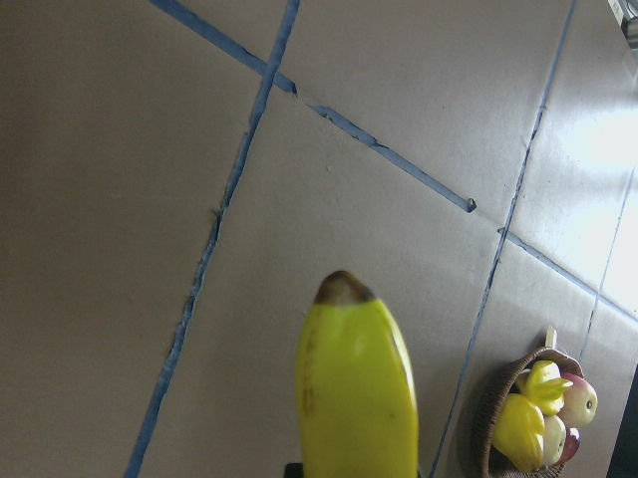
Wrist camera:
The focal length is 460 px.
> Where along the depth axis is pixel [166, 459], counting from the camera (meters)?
about 0.335 m
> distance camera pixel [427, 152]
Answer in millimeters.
about 473 mm
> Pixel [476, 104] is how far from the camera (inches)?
about 20.2 in
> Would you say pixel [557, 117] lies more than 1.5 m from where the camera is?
no
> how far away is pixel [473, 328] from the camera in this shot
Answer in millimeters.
about 587 mm
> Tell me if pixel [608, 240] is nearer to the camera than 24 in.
no
